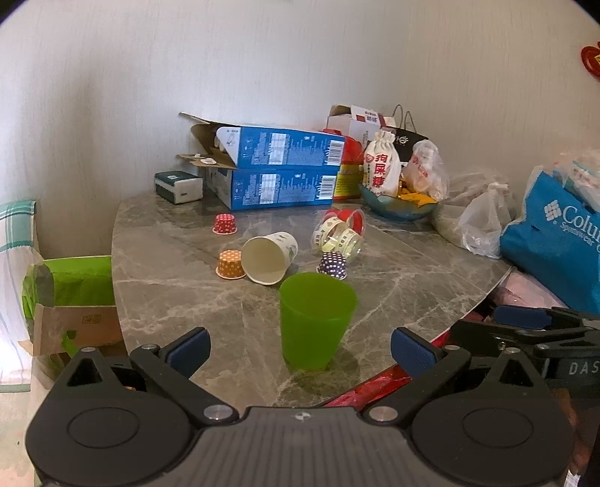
> Seen from the camera, which is farther off, the translucent green plastic cup seen at column 317, row 320 or the grey marbled stone tabletop seen at column 169, row 285?
The grey marbled stone tabletop
> How far apart are the white paper cup seen at column 270, row 257 and the surface at column 126, row 221 in real space, point to point?
40.1 centimetres
> how far is it the surface at column 230, row 338 to the translucent green plastic cup seen at column 317, row 320
12.5 centimetres
> In this photo, does the white paper cup seen at column 270, row 257 lie less than 90 centimetres from the point the shot was taken from? Return a boolean.
True
> Depth order question: does the surface at column 126, row 221 come after the surface at column 458, row 353 going away from the camera? Return a boolean.
True
